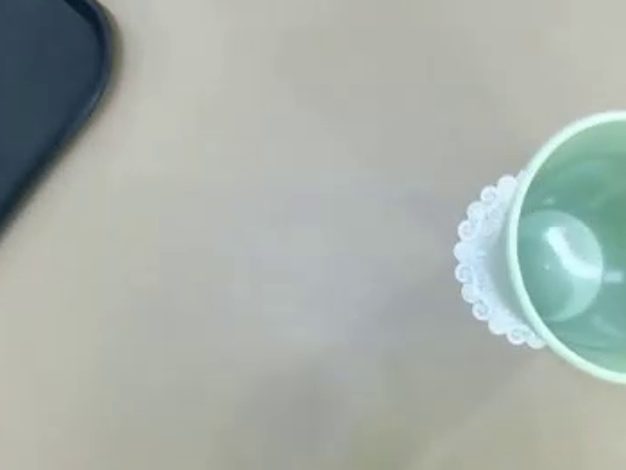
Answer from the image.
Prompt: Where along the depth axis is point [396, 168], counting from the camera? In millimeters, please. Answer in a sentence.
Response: Seen from the camera, point [396, 168] lies at a depth of 361 millimetres.

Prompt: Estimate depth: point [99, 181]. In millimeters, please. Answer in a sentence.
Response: Point [99, 181] lies at roughly 390 millimetres from the camera.

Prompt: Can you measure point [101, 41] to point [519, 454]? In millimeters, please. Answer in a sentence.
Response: The straight-line distance between point [101, 41] and point [519, 454] is 356 millimetres.

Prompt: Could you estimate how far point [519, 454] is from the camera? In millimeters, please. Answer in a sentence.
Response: The camera sees point [519, 454] at a depth of 336 millimetres.

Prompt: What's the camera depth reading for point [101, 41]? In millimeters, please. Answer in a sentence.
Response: The distance between the lens and point [101, 41] is 390 millimetres.

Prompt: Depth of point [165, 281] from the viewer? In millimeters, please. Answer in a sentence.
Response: Point [165, 281] appears at a camera distance of 377 millimetres.

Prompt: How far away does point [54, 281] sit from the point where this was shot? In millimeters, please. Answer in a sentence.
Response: In camera coordinates, point [54, 281] has a depth of 390 millimetres.

